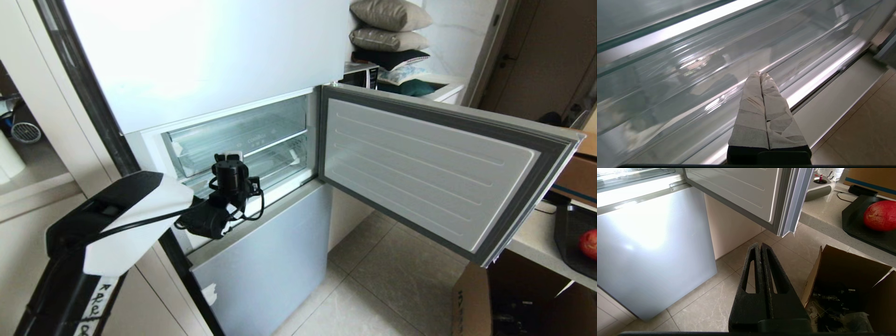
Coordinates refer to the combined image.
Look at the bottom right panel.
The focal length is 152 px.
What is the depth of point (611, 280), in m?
0.72
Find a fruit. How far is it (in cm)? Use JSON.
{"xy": [880, 215], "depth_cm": 39.2}
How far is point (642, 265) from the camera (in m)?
0.80
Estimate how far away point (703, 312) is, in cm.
111.3
